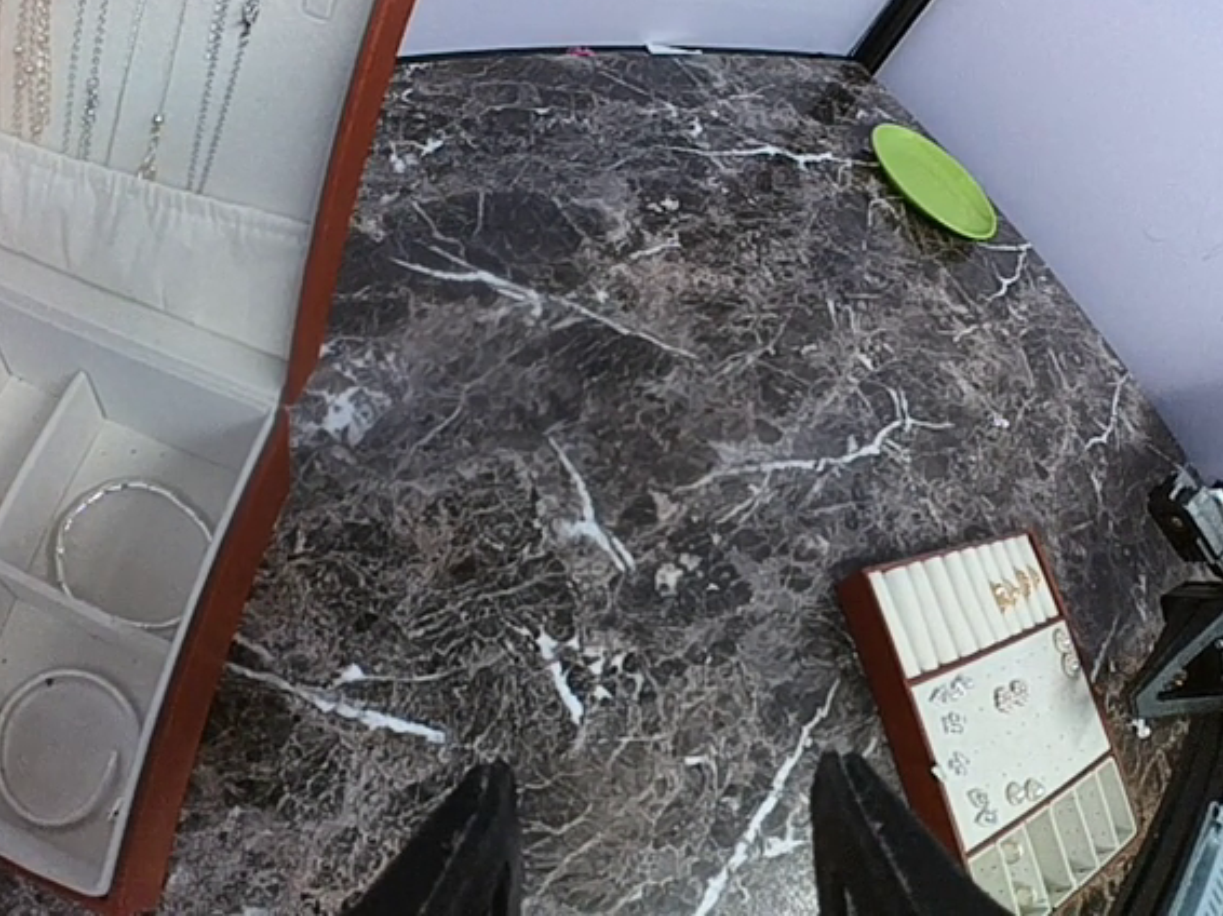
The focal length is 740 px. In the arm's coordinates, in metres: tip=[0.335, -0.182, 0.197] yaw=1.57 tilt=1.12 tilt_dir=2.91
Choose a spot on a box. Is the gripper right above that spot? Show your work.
Box: pixel (191, 39)
Where the gripper would land: (448, 837)
Offset right in the image ≈ -0.137 m
Offset up in the image ≈ 0.173 m
Image right, in the arm's axes = (cos(yaw), sin(yaw)) = (cos(1.57), sin(1.57)) = (0.001, 1.000)
Image up, in the arm's axes = (-sin(yaw), cos(yaw)) = (-1.000, 0.001)
Move = offset right × image right + offset up × image up = -0.137 × (0.001, 1.000) + 0.173 × (-1.000, 0.001) = (-0.173, -0.137) m
Target = tip + move = (0.335, -0.182) + (-0.173, -0.137) = (0.162, -0.319) m
Length of the move = √((-0.173)² + (-0.137)²) = 0.221 m
Lined up (within 0.02 m)? 0.221 ≥ 0.02, so no
